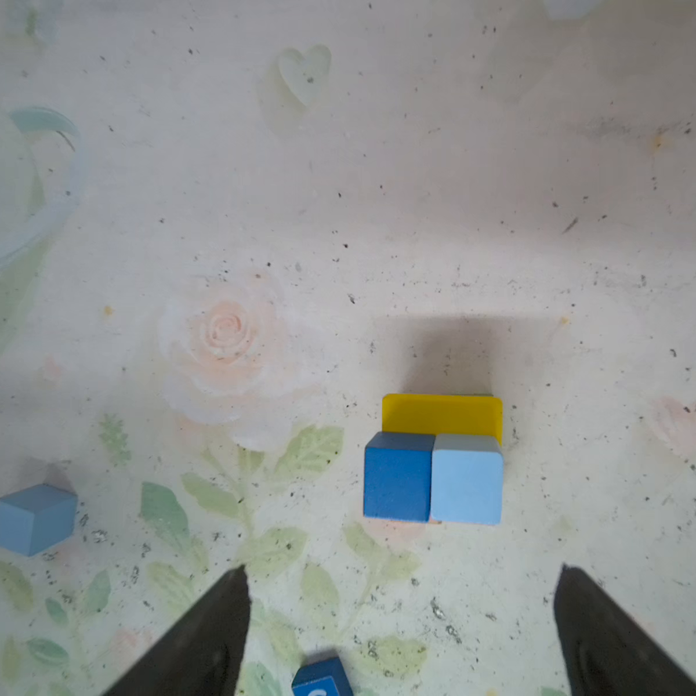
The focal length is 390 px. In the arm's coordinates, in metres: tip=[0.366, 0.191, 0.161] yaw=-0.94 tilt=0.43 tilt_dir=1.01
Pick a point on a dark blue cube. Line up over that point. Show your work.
Dark blue cube: at (396, 453)
Going straight down, the gripper lands at: (427, 483)
Offset right in the picture ≈ -0.013 m
Offset up in the picture ≈ 0.012 m
Picture right, in the arm's axes = (cos(yaw), sin(yaw)) = (cos(-0.94), sin(-0.94)) = (0.590, -0.808)
Picture up, in the arm's axes = (-sin(yaw), cos(yaw)) = (0.808, 0.590)
Move = offset right · picture right + offset up · picture up = -0.013 · (0.590, -0.808) + 0.012 · (0.808, 0.590) = (0.002, 0.018) m
Goal = tip + move = (0.366, 0.191) + (0.002, 0.018) = (0.368, 0.209) m
Distance to move = √(0.002² + 0.018²) = 0.018 m
Lined up already (within 0.02 m)? 0.018 < 0.02, so yes
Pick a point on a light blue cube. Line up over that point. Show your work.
Light blue cube: at (32, 520)
Going straight down, the gripper lands at: (427, 483)
Offset right in the picture ≈ -0.261 m
Offset up in the picture ≈ -0.051 m
Picture right, in the arm's axes = (cos(yaw), sin(yaw)) = (cos(-0.94), sin(-0.94)) = (0.590, -0.808)
Picture up, in the arm's axes = (-sin(yaw), cos(yaw)) = (0.808, 0.590)
Move = offset right · picture right + offset up · picture up = -0.261 · (0.590, -0.808) + (-0.051) · (0.808, 0.590) = (-0.195, 0.181) m
Goal = tip + move = (0.366, 0.191) + (-0.195, 0.181) = (0.171, 0.372) m
Distance to move = √((-0.195)² + 0.181²) = 0.266 m
Lined up already (within 0.02 m)? 0.266 ≥ 0.02, so no
